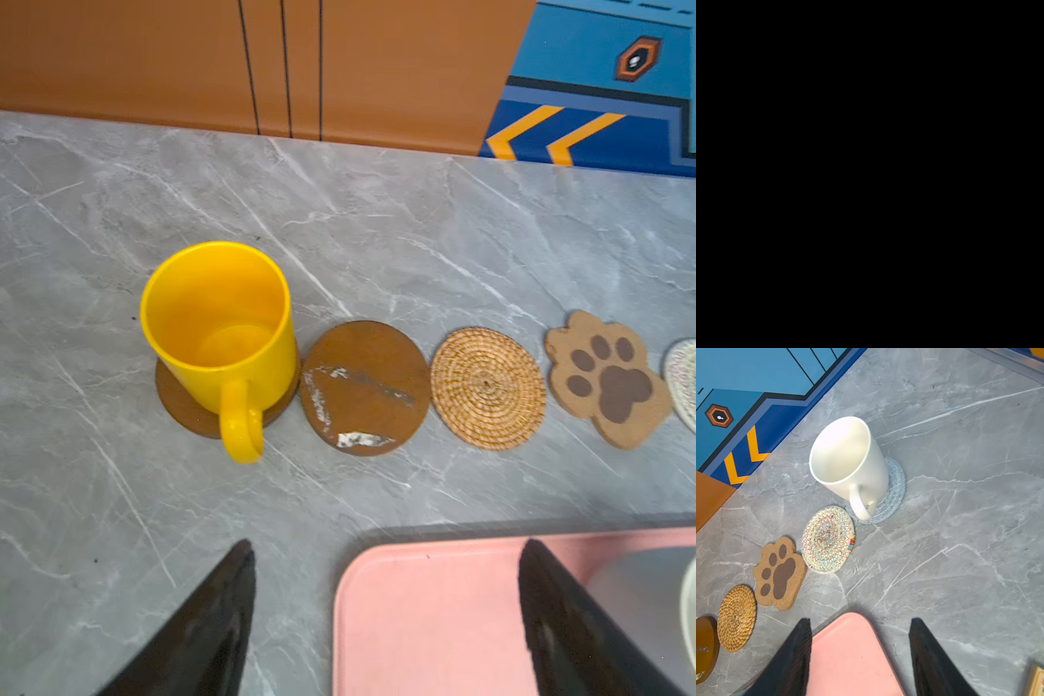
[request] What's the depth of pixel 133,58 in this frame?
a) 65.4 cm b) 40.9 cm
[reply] b)
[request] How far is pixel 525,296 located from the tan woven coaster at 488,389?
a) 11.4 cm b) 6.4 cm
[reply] a)
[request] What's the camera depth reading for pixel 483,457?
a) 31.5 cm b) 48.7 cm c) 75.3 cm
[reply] a)
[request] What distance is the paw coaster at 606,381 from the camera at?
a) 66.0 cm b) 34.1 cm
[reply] b)
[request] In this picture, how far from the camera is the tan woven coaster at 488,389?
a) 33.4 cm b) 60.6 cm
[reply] a)
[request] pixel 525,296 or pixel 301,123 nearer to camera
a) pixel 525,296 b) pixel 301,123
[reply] a)
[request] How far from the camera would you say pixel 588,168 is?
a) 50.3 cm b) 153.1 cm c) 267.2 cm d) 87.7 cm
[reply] a)
